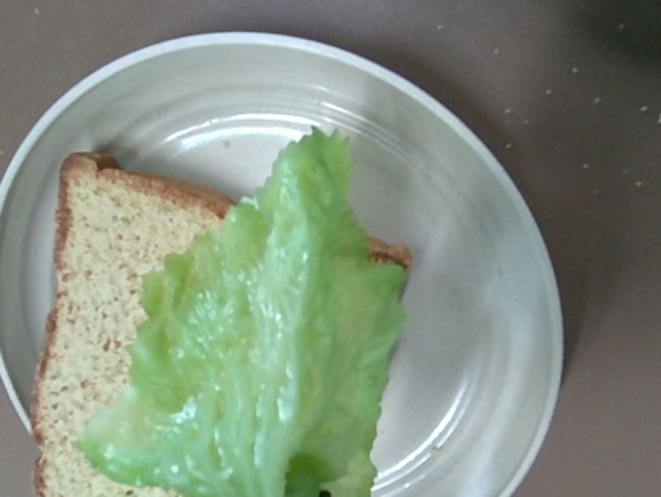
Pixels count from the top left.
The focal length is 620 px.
Q: Are the camera and the leaf @ x=258, y=357 less than 30 cm apart? Yes or no?
A: yes
Q: Say how far the surface at x=636, y=121 is from the leaf @ x=258, y=357.
A: around 14.0 cm
Q: I'm trying to figure out how much farther back the plate @ x=491, y=284 is than the surface at x=340, y=351. Any idea?
A: around 6.5 cm
Q: How far is the slice @ x=88, y=333 from where the picture was taken?
A: around 21.2 cm
Q: What is the Euclidean distance between the surface at x=484, y=335 and the slice @ x=88, y=333?
A: around 13.5 cm
Q: Estimate the distance from the camera to the surface at x=636, y=121.
A: around 19.0 cm
Q: Depth estimate for the surface at x=481, y=24, please.
A: around 19.2 cm
